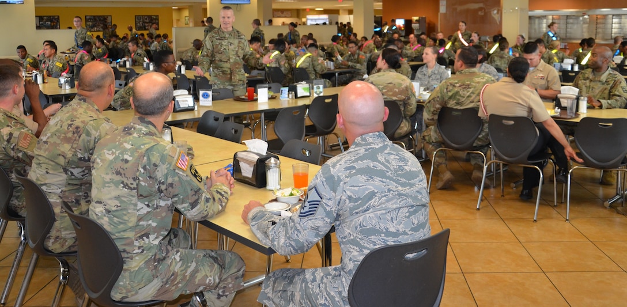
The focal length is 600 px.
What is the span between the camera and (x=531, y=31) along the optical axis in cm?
1722

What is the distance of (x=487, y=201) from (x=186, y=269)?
3127 mm

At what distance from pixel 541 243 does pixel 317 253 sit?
1463 millimetres

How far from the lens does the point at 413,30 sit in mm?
19656

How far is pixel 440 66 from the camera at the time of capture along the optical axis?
21.7 feet

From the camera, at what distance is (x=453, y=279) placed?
3338mm

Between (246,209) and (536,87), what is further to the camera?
(536,87)

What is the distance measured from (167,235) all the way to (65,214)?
0.63 meters

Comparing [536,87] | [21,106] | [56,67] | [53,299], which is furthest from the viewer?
[56,67]

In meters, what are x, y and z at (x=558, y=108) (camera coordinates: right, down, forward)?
(1.93, -0.35, 4.69)

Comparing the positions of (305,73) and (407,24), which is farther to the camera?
(407,24)

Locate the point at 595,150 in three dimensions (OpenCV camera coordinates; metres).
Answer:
(1.95, -0.02, 4.11)

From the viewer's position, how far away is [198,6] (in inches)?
897

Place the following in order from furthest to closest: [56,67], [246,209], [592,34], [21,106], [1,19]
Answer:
[592,34] → [1,19] → [56,67] → [21,106] → [246,209]

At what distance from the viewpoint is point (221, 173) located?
2650 mm

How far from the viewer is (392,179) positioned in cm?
185

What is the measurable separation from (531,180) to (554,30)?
10.0 m

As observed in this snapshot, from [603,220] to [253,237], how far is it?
314 centimetres

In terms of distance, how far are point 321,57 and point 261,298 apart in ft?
27.0

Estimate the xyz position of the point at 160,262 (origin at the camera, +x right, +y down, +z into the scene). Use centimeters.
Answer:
(-56, 40, 219)

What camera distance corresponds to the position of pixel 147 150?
2.07 metres

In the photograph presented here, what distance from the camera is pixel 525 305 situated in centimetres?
303

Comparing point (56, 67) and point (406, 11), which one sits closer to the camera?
point (56, 67)
